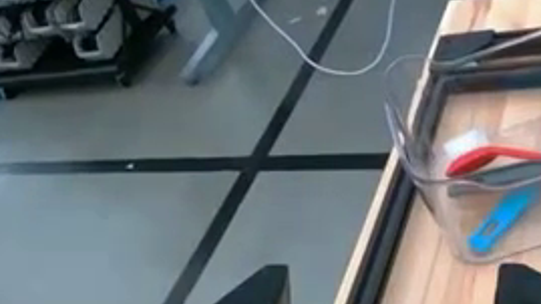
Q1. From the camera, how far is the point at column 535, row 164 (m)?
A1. 0.5 metres.

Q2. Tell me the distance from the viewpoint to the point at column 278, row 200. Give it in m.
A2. 2.0 metres.

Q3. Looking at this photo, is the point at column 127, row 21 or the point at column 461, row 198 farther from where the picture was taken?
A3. The point at column 127, row 21.

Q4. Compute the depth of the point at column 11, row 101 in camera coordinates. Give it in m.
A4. 3.4 metres.

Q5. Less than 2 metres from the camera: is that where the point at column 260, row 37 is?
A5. No.

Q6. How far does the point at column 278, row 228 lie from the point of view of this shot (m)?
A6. 1.9 metres.

